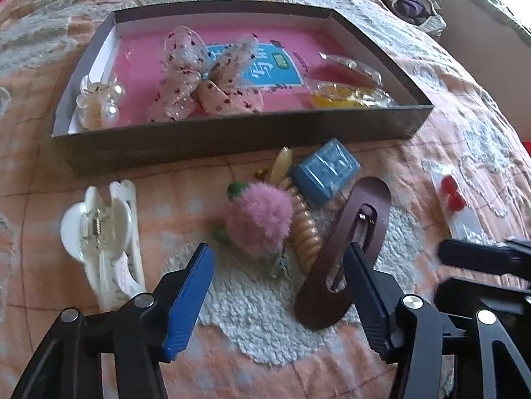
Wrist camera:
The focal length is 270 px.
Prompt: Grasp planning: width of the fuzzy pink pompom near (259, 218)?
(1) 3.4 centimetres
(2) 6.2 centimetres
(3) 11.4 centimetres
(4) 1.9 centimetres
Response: 1

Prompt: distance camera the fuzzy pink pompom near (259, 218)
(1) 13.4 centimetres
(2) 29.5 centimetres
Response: 1

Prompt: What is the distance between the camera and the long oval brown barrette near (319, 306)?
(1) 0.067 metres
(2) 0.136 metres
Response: 2

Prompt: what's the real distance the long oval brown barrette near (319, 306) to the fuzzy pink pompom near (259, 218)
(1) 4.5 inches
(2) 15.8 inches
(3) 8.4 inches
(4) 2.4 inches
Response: 4

